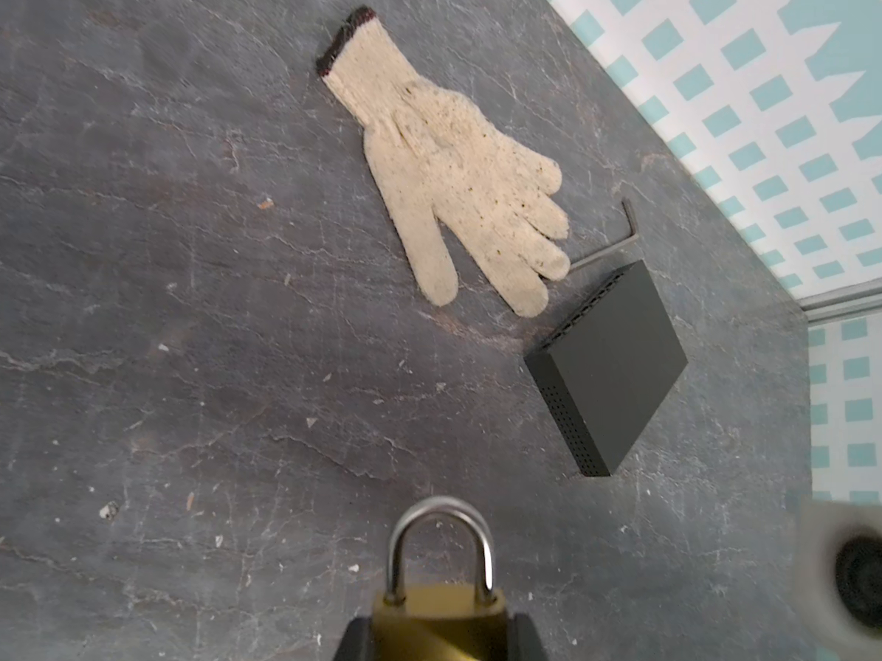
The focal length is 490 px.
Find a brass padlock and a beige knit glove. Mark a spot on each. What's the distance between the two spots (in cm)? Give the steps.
Brass padlock: pixel (440, 626), depth ≈ 8.4 cm
Beige knit glove: pixel (455, 171), depth ≈ 34.3 cm
Gap across the image ≈ 16.9 cm
Depth gap = 34.3 - 8.4 = 25.9 cm
Distance = √(gap across the image² + depth gap²) = √(16.9² + 25.9²) = 30.9 cm
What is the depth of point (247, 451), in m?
0.241
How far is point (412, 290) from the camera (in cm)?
31.3
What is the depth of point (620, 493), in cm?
40.3
